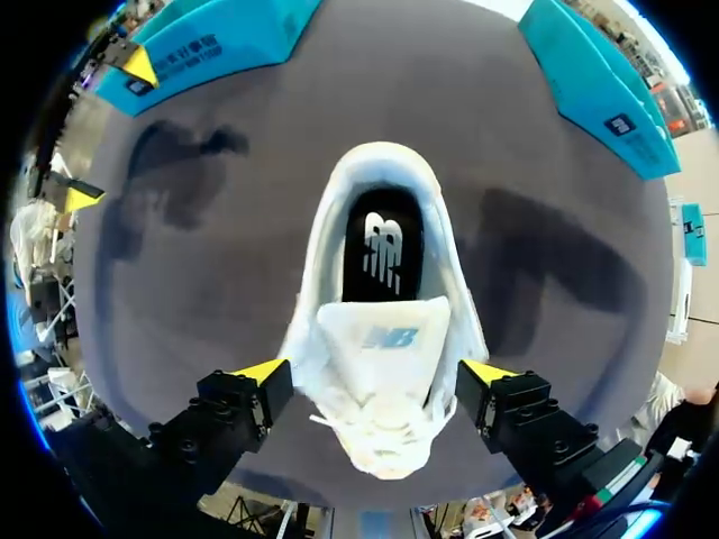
1. Can you tell how far the spot at pixel 549,126 is from the camera?
(1) 12cm
(2) 22cm
(2) 22cm
2. Which is at a greater distance from the camera, the tongue located at 383,338 or the spot at pixel 214,246?
(1) the tongue located at 383,338
(2) the spot at pixel 214,246
(2) the spot at pixel 214,246
3. how far between the tongue located at 383,338 and the spot at pixel 260,227
(1) 17cm
(2) 45cm
(3) 10cm
(4) 28cm
(1) 17cm
4. Say how far the spot at pixel 214,246 is from the spot at pixel 549,126.
(1) 86cm
(2) 296cm
(3) 46cm
(4) 159cm
(3) 46cm
5. Distance of the spot at pixel 454,427 from the lens?
(1) 23cm
(2) 36cm
(1) 23cm
